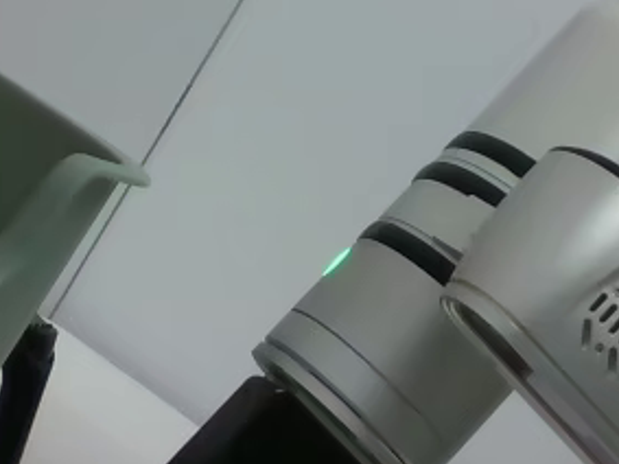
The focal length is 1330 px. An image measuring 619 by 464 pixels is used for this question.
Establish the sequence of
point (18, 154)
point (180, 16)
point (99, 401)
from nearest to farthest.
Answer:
point (18, 154)
point (99, 401)
point (180, 16)

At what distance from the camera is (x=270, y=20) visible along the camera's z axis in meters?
1.001

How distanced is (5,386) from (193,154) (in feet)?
1.696

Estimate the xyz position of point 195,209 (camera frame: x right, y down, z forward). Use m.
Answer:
(-0.086, -0.017, 1.003)

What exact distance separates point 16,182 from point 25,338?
10.6 cm

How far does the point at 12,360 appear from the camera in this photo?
502 millimetres

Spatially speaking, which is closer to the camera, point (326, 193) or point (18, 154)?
point (18, 154)

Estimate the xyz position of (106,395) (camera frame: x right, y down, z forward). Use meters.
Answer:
(-0.139, 0.112, 0.906)

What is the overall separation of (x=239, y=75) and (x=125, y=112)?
9.5 centimetres

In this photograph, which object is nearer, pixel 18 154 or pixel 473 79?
pixel 18 154

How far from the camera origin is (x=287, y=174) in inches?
38.79

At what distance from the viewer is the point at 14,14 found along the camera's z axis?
1.054 m

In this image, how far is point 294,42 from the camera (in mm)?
994

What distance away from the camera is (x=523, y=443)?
3.013 ft

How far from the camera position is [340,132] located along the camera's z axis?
3.205ft

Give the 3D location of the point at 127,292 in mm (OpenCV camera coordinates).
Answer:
(-139, 46, 1012)

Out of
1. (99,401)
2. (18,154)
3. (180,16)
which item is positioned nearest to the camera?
(18,154)

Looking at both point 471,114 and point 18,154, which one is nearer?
point 18,154

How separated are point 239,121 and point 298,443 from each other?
62.5 cm

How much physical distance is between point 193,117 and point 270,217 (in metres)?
0.101

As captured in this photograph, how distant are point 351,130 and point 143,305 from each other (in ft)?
0.676

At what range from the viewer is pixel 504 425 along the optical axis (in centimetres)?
92.3

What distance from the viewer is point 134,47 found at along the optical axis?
1025 millimetres
